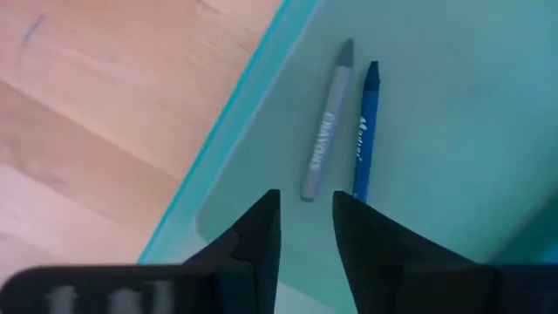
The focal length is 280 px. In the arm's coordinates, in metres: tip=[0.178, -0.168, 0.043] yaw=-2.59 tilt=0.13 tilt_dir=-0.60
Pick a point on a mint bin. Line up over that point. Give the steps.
Mint bin: pixel (453, 105)
Where the gripper would land: (302, 161)
Gap right in the picture ~ 0.082 m
Gap up in the picture ~ 0.034 m
Picture right, in the arm's axes = (cos(yaw), sin(yaw)) = (cos(-2.59), sin(-2.59)) = (-0.852, -0.524)
Picture up, in the arm's axes = (-sin(yaw), cos(yaw)) = (0.524, -0.852)
Move = gap right * picture right + gap up * picture up = 0.082 * (-0.852, -0.524) + 0.034 * (0.524, -0.852) = (-0.052, -0.072) m
Goal = tip + move = (0.178, -0.168) + (-0.052, -0.072) = (0.126, -0.240) m
Distance to move = sqrt((-0.052)**2 + (-0.072)**2) = 0.089 m
Lined up already (within 0.02 m)? 0.089 >= 0.02, so no
